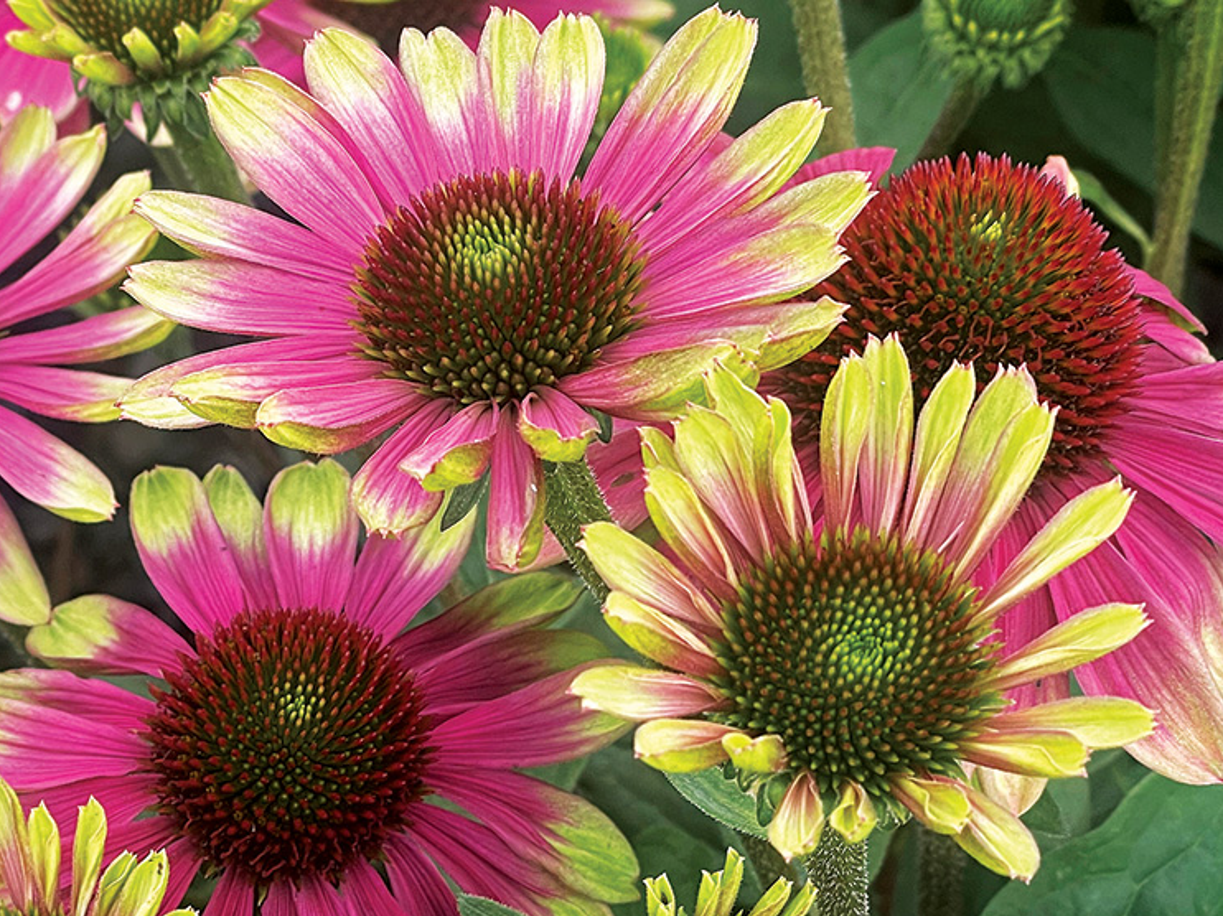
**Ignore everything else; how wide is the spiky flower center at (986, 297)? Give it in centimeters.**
3.5 centimeters

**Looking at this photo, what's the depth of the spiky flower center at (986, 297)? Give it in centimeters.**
33.1 centimeters

